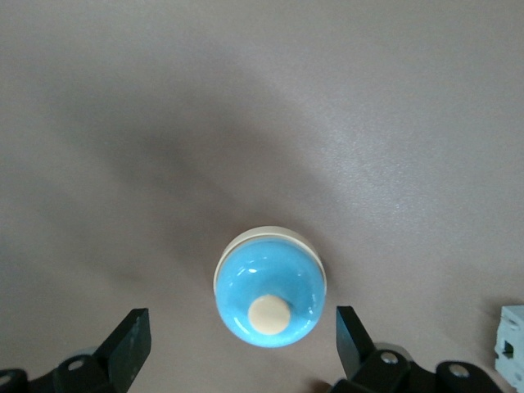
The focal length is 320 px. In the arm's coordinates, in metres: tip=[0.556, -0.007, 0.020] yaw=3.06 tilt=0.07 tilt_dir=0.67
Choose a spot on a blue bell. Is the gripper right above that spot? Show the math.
Blue bell: at (270, 295)
Going straight down, the gripper lands at: (243, 313)
Offset right in the picture ≈ 0.015 m
Offset up in the picture ≈ 0.016 m
Picture right, in the arm's axes = (cos(yaw), sin(yaw)) = (cos(3.06), sin(3.06)) = (-0.997, 0.082)
Picture up, in the arm's axes = (-sin(yaw), cos(yaw)) = (-0.082, -0.997)
Move = offset right × picture right + offset up × picture up = 0.015 × (-0.997, 0.082) + 0.016 × (-0.082, -0.997) = (-0.016, -0.015) m
Goal = tip + move = (0.556, -0.007) + (-0.016, -0.015) = (0.540, -0.022) m
Distance to move = √((-0.016)² + (-0.015)²) = 0.022 m
Lined up (within 0.02 m)? 0.022 ≥ 0.02, so no
